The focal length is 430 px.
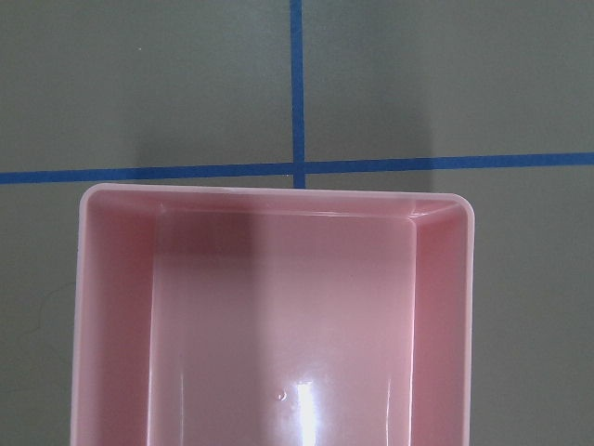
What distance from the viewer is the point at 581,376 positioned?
356mm

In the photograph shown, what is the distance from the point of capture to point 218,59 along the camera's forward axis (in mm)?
374

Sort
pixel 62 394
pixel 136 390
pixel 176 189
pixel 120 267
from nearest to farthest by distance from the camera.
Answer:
pixel 176 189
pixel 120 267
pixel 136 390
pixel 62 394

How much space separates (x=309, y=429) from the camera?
0.362 metres

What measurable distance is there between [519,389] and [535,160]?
193 millimetres

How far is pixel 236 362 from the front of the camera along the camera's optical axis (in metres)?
0.366

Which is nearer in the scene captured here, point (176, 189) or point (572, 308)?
point (176, 189)

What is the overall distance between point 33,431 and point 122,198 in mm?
244

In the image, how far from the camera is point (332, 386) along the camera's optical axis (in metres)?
0.362

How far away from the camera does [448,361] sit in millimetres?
288

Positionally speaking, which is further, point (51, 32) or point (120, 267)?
point (51, 32)

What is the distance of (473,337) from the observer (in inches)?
14.19

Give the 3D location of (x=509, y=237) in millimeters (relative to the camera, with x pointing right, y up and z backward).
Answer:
(177, -13, -361)

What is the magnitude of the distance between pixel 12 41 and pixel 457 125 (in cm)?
39.9

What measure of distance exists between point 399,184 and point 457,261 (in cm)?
10.6

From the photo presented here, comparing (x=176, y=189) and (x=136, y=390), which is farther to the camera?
(x=136, y=390)

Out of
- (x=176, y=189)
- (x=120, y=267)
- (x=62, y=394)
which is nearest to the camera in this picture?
(x=176, y=189)

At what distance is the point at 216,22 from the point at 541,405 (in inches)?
16.82

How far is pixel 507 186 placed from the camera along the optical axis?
36.1 cm

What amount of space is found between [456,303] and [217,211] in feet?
0.662

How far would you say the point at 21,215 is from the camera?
38.0 cm

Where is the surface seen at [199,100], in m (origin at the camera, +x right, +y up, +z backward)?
(-0.086, 0.105, -0.374)

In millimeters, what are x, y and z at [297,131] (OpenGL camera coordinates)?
(-1, 78, -370)
